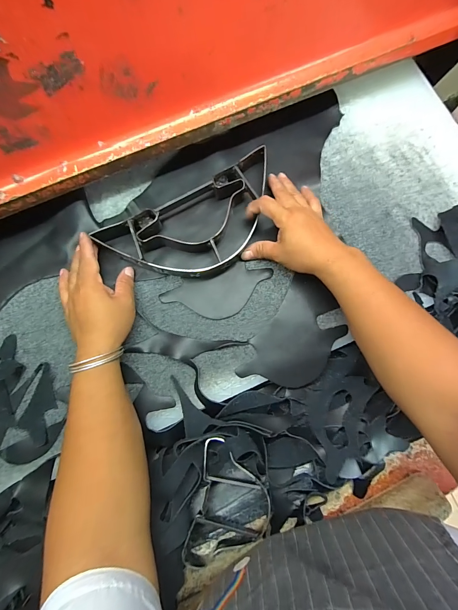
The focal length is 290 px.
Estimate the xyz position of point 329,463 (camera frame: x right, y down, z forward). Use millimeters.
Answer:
(119, 187, 346)

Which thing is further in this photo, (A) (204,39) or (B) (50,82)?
(A) (204,39)

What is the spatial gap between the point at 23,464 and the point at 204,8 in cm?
52.9

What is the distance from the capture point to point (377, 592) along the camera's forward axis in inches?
7.57

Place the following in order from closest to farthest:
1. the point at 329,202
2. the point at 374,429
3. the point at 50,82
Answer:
the point at 50,82, the point at 374,429, the point at 329,202

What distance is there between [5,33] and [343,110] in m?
0.430

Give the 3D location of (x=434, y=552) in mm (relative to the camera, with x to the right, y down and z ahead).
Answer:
(143, 172, 204)

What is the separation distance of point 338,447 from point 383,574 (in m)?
0.158

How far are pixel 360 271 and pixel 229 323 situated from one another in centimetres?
17.3

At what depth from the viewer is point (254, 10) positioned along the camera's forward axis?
0.301 meters

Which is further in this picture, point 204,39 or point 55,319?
point 55,319

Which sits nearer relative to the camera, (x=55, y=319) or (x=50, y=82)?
(x=50, y=82)

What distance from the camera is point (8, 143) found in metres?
0.311

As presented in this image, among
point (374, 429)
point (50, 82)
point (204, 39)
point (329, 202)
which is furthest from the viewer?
point (329, 202)

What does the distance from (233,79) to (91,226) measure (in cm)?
26.7

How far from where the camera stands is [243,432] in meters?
0.363

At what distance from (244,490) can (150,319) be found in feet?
0.826

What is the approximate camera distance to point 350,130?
454mm

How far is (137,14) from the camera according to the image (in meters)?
0.259

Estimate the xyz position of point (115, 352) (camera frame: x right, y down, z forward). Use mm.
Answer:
(-134, 56, 344)

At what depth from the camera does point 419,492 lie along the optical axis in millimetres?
348

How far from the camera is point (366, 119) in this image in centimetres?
46.2

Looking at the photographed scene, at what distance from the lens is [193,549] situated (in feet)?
1.161
